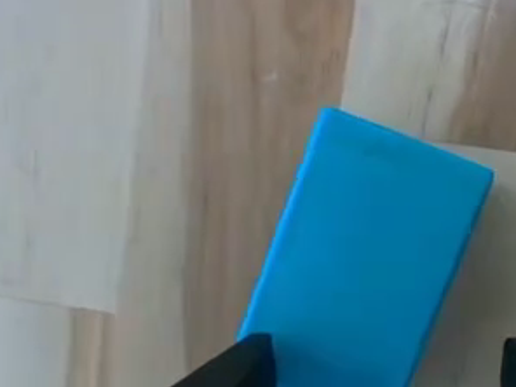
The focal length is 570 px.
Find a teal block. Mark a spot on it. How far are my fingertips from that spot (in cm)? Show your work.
Where the fingertips would meet: at (387, 372), depth ≈ 11.0 cm
Teal block: at (366, 285), depth ≈ 10.1 cm
Ahead = object depth - fingertip depth = 10.1 - 11.0 = -0.9 cm
Right of the fingertips ≈ -0.4 cm
Down from the fingertips ≈ -1.7 cm
Total distance = √(ahead² + right² + down²) = √((-0.9)² + (-0.4)² + (-1.7)²) = 2.0 cm
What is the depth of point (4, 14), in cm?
11.9
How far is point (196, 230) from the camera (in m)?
0.120
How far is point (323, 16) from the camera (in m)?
0.114
